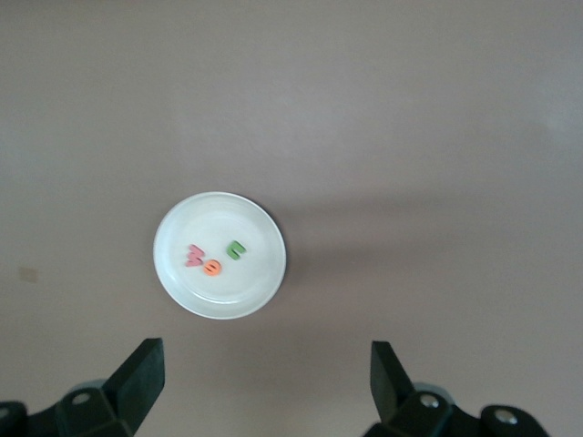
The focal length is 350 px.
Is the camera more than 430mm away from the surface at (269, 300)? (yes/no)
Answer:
yes
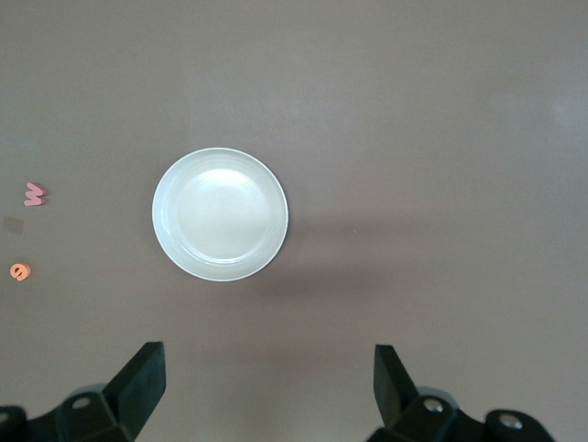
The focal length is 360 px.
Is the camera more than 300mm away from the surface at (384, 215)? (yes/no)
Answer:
yes
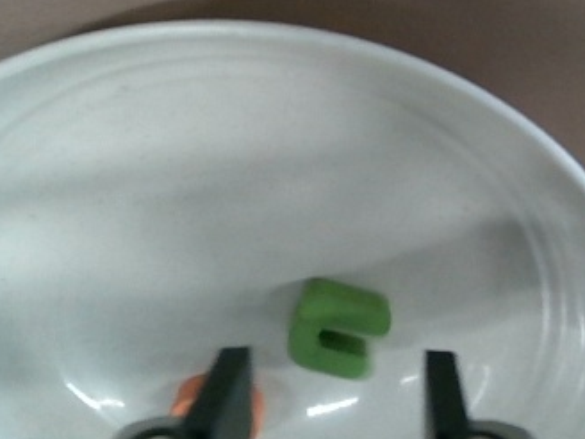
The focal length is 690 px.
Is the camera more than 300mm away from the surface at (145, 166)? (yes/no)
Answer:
no
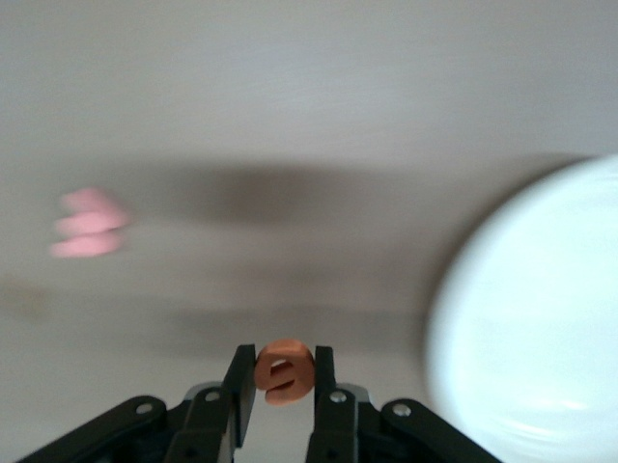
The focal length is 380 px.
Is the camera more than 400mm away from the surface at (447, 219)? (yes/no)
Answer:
no
